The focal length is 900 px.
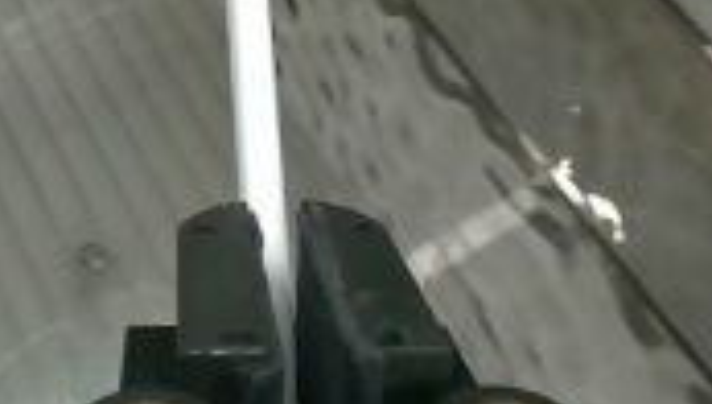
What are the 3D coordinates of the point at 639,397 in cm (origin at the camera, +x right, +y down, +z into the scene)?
(5.4, 3.8, 18.4)

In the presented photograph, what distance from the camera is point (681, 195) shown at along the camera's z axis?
0.23 metres

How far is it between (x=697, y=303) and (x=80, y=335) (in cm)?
15.3

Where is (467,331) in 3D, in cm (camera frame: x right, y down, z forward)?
(2.7, 3.3, 23.2)

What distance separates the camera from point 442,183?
0.21 m

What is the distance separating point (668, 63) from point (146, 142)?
0.13 metres

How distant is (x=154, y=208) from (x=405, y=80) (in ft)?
0.26

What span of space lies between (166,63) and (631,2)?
12.7 cm

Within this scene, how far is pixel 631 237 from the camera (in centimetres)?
24.6

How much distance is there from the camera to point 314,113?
25.4cm

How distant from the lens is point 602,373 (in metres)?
0.19

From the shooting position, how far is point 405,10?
0.20 meters

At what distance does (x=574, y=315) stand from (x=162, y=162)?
11.7cm

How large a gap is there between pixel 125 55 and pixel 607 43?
0.13 meters

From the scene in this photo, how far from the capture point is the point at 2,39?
0.26 metres

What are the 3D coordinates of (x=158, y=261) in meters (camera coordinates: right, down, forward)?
(-0.053, 0.016, 0.232)

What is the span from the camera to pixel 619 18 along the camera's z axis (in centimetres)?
22.0

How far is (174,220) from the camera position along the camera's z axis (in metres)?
0.24
